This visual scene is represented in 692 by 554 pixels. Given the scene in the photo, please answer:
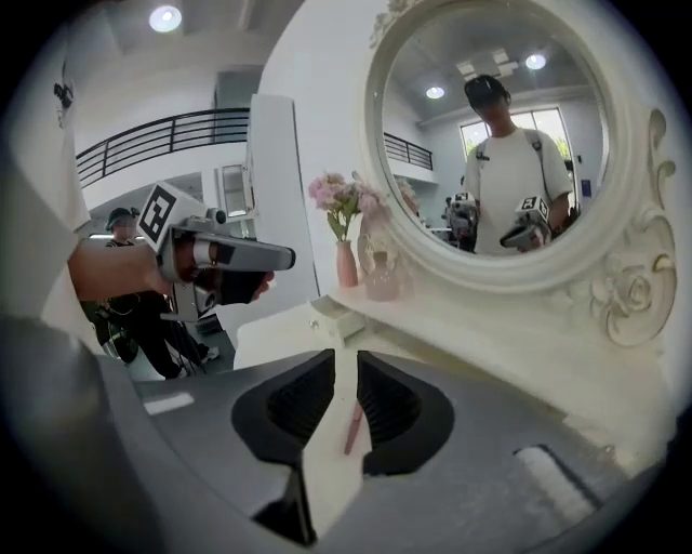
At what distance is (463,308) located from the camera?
0.874ft

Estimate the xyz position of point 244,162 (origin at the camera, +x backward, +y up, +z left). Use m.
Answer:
(-1.399, 1.192, 1.094)

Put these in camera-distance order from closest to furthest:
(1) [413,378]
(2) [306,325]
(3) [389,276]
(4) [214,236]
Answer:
(1) [413,378] < (4) [214,236] < (3) [389,276] < (2) [306,325]

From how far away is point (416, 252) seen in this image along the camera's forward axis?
1.034 ft

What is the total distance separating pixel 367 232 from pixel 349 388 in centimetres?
37.5

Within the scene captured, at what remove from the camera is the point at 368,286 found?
1.253ft

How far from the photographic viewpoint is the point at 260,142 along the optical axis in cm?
67.5

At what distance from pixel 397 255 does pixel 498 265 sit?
21.7 cm

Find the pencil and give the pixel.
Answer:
(354, 427)

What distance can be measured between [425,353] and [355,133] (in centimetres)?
55.5

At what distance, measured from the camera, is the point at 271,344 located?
38.9cm

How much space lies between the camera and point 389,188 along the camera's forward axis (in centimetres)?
36.0

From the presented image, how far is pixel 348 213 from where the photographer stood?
1.182ft

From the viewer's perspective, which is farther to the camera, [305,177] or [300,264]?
[300,264]

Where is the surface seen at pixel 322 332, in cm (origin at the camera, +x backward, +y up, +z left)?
(-39.0, -14.8, 5.9)

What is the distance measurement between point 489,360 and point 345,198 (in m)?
0.36

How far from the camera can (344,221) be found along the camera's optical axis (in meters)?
0.43

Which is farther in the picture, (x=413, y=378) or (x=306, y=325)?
(x=306, y=325)
